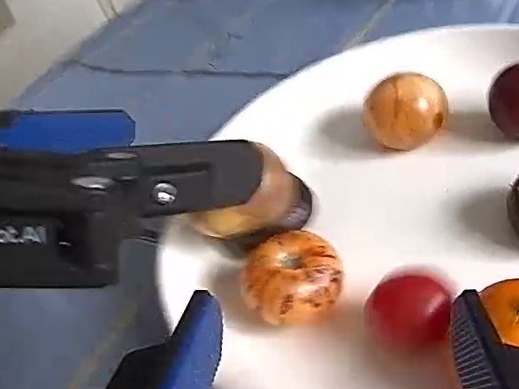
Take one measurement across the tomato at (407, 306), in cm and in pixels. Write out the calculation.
Physical size ≈ 2.7 cm
Endpoints: (403, 346), (412, 270)
Apparent size = √((412 - 403)² + (346 - 270)²) = 77 px
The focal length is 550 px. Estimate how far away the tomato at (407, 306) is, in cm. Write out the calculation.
Distance from the camera = focal length · physical size / apparent size = 550 · 2.7 / 77 = 19.3 cm
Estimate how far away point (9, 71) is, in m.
1.250
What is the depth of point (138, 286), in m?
0.271
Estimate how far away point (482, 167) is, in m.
0.264
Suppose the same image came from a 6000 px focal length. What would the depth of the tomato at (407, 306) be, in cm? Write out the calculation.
Distance from the camera = focal length · physical size / apparent size = 6000 · 2.7 / 77 = 210.4 cm
